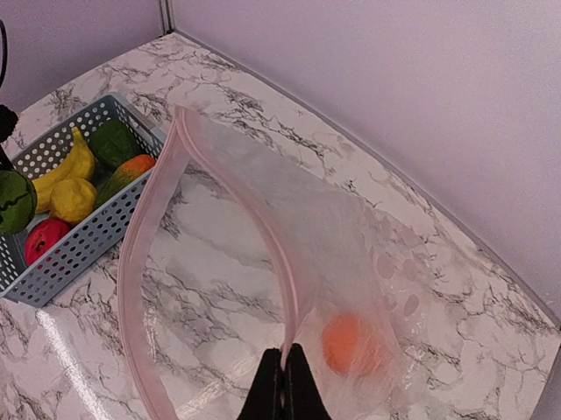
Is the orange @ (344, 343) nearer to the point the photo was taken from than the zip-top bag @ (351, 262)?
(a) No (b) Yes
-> b
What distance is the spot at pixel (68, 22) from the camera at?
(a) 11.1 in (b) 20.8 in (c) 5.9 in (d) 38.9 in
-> b
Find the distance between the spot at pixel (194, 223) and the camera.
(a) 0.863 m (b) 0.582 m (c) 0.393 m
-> c
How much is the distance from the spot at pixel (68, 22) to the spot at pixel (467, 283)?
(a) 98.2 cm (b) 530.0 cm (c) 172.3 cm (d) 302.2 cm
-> a
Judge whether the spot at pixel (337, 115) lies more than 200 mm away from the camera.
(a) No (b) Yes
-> b
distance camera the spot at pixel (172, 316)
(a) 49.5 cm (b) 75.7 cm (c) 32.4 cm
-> c
